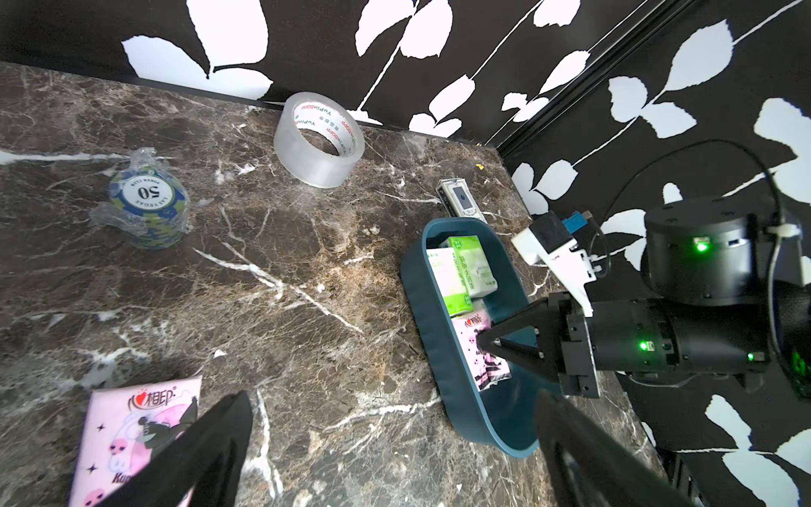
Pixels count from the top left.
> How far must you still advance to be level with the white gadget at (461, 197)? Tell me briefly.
I'd say 40.8 cm.
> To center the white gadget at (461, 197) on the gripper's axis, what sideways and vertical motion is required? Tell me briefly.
Shift 10.7 cm to the right and 6.2 cm down.
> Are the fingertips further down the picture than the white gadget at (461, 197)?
Yes.
